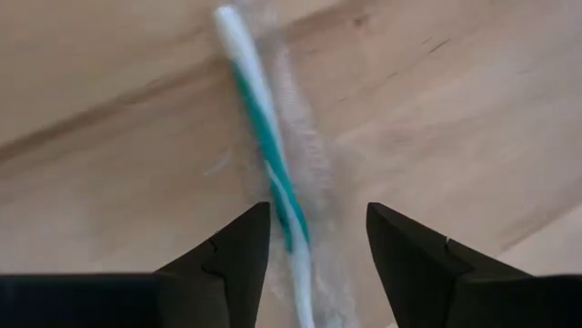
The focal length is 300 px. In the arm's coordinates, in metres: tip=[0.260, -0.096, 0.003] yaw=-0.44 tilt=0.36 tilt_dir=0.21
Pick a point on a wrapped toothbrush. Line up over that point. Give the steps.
Wrapped toothbrush: pixel (269, 164)
Going straight down, the gripper lands at: (308, 208)
Offset right in the image ~ -0.017 m
Offset up in the image ~ 0.020 m
Image right, in the arm's axes = (cos(yaw), sin(yaw)) = (cos(-0.44), sin(-0.44)) = (0.905, -0.426)
Image up, in the arm's axes = (-sin(yaw), cos(yaw)) = (0.426, 0.905)
Move = offset right * image right + offset up * image up = -0.017 * (0.905, -0.426) + 0.020 * (0.426, 0.905) = (-0.007, 0.025) m
Target = tip + move = (0.260, -0.096) + (-0.007, 0.025) = (0.253, -0.071) m
Distance to move = sqrt((-0.007)**2 + 0.025**2) = 0.026 m
Lined up before the move (within 0.02 m)? 0.026 >= 0.02, so no
